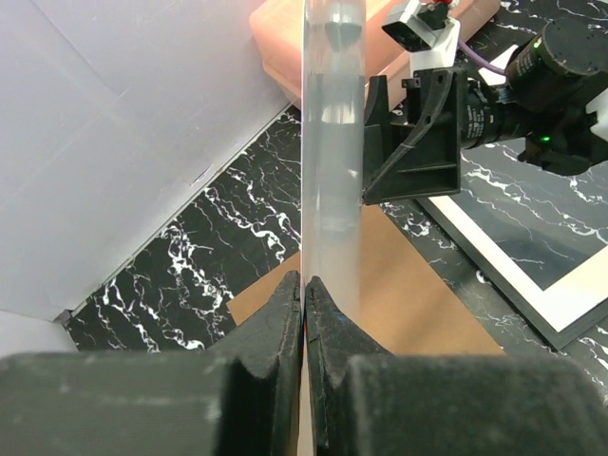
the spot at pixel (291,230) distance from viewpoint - 718 millimeters
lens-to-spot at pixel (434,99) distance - 318 millimeters
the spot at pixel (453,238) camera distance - 617 millimeters
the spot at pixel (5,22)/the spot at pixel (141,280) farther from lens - the spot at pixel (141,280)
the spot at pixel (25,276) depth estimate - 709 millimeters
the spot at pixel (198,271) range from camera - 744 millimeters
